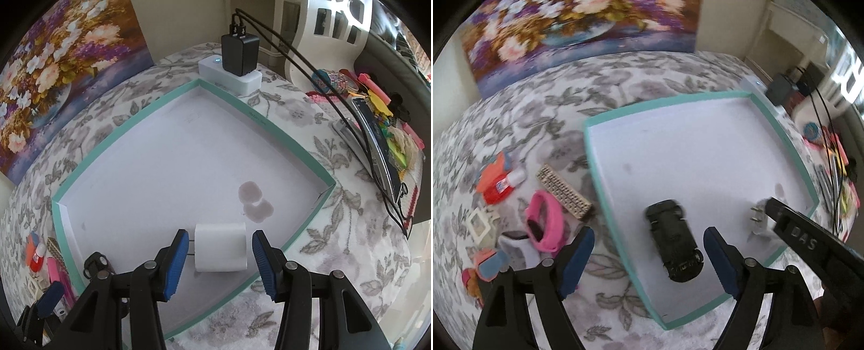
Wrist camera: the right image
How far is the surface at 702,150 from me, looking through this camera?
about 198 millimetres
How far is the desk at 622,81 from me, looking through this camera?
about 243 millimetres
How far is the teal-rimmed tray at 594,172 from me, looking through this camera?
about 149 millimetres
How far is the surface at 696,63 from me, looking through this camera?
about 292 millimetres
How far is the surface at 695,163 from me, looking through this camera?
about 191 millimetres
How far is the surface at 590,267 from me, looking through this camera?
about 145 millimetres
